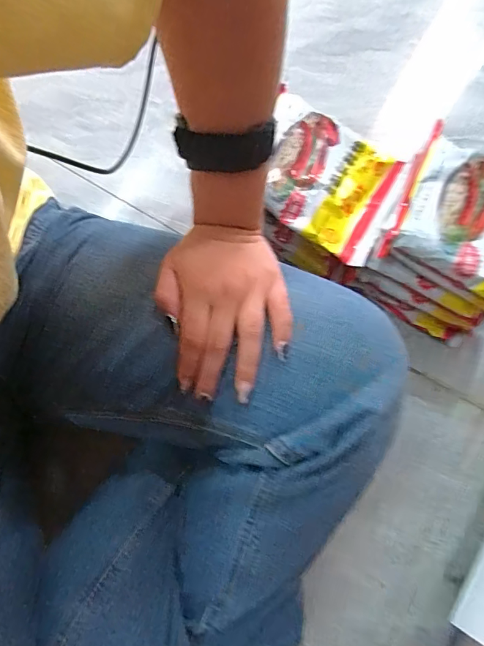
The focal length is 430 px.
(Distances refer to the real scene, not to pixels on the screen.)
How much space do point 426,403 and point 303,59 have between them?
500 millimetres

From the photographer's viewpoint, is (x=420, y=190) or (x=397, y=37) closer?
(x=420, y=190)

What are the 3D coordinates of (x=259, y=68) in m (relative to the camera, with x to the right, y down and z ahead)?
(0.008, -0.143, 0.253)

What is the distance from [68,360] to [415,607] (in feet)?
1.49

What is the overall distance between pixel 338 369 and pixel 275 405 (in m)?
0.05

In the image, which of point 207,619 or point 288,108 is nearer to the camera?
point 207,619

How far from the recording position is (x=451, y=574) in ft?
1.58

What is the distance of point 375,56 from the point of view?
0.64 m

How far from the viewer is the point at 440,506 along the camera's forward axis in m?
0.50

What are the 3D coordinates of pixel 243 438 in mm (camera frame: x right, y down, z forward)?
(-1, 89, 321)

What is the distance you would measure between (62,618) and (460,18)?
0.87m

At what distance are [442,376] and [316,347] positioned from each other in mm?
301

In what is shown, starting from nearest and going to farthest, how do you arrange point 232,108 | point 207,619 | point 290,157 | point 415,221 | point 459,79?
point 232,108
point 207,619
point 415,221
point 290,157
point 459,79

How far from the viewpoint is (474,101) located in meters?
0.64

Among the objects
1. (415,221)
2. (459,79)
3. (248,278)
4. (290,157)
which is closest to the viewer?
(248,278)

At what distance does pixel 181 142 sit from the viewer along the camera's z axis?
1.000 ft

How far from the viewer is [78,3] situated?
178 millimetres

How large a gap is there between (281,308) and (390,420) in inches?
4.51

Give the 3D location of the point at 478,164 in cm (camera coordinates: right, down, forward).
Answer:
(22.3, -14.9, 44.1)

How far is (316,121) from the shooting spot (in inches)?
18.58

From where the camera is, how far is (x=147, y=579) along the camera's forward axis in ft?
1.10

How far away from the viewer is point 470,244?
1.398 feet

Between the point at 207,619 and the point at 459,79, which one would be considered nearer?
the point at 207,619
